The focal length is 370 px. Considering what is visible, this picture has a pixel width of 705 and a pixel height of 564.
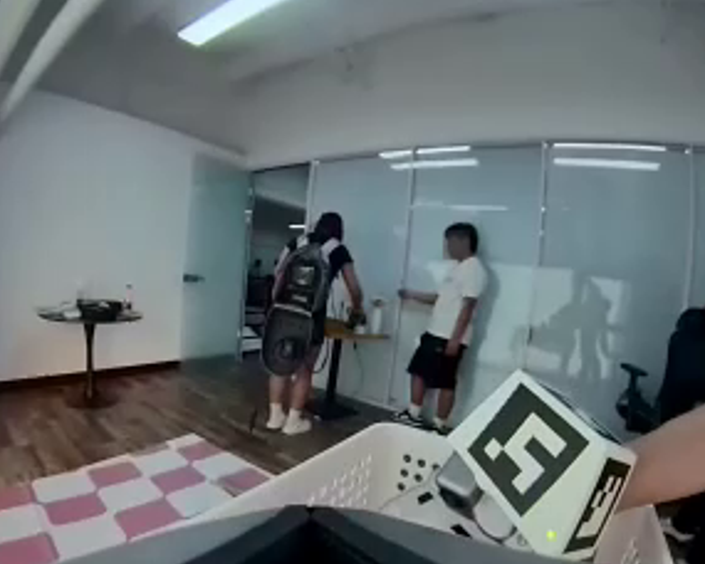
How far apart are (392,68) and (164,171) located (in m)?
2.408

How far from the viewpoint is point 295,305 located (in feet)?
7.981

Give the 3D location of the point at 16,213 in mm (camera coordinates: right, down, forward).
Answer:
(-2617, -620, 2268)

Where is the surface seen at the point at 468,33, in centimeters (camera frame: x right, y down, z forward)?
(104.7, -218.2, 299.4)

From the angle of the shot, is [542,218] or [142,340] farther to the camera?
[142,340]

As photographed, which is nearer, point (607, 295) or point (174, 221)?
point (607, 295)

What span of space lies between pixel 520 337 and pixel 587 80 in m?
2.070

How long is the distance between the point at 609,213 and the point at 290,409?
8.995 ft

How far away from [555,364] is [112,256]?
3837 millimetres

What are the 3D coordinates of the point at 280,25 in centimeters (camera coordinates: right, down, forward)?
(-59.7, -237.8, 310.0)

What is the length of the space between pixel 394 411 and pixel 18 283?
11.189ft

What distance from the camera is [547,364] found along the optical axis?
8.808 ft

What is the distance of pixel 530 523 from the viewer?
6.35 inches

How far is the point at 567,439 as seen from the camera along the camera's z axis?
0.560 ft

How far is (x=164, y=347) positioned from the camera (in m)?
3.506

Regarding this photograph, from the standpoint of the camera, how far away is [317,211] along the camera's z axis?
3834mm

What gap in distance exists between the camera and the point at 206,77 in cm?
367.9

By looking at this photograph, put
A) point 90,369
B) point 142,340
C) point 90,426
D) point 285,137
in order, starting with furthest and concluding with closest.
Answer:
1. point 285,137
2. point 142,340
3. point 90,369
4. point 90,426

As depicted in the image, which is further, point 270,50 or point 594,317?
point 270,50

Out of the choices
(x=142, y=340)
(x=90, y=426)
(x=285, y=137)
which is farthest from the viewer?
(x=285, y=137)

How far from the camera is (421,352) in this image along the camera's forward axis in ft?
9.419

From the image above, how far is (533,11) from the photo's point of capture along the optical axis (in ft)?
8.885

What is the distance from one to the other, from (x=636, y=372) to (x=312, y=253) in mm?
2345
